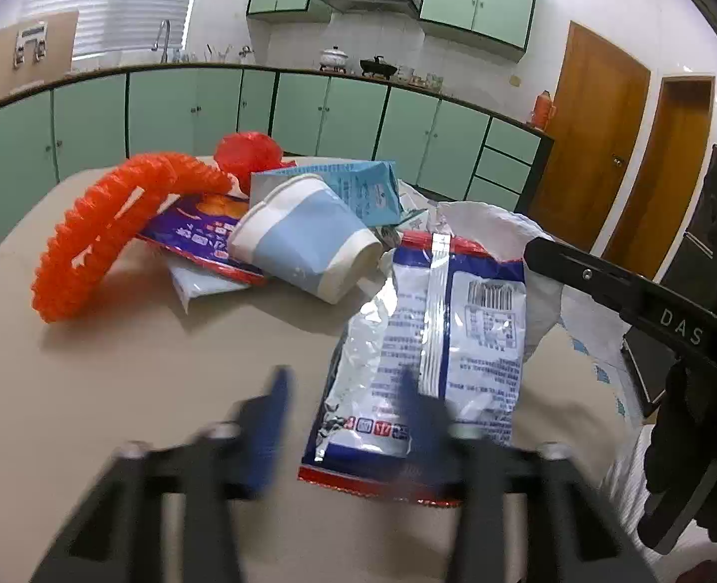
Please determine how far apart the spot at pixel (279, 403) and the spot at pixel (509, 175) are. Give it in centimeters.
226.2 centimeters
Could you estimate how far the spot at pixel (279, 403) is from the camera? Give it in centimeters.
9.2 centimeters
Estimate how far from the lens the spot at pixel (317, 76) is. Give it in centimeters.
192.4 centimeters
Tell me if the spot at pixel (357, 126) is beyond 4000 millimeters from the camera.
No
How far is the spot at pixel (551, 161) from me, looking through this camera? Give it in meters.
2.115 meters
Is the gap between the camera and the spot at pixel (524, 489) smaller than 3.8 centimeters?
No
